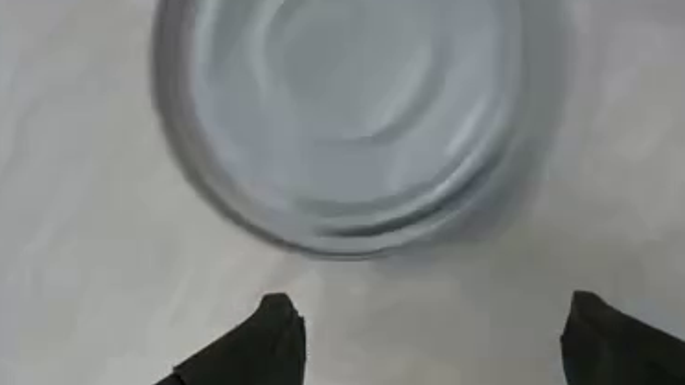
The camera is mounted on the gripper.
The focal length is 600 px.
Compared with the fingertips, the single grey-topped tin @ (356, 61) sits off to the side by 0.6 inches left.
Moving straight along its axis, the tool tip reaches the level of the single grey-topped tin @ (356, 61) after 2.6 inches.
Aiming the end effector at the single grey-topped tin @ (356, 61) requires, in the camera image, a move up.
